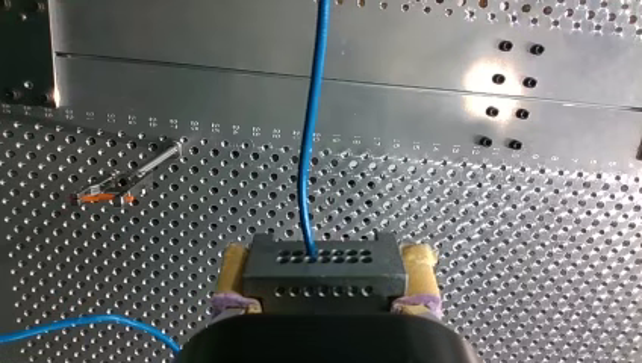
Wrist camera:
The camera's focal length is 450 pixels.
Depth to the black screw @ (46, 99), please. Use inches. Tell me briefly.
It's 16.9 in away.
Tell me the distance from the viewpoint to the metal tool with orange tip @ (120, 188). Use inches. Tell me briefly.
Estimated at 12.5 in.
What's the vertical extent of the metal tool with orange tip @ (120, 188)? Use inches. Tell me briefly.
Its top is 6.4 in up.
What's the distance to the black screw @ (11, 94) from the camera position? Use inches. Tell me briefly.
Roughly 17.0 in from the viewpoint.
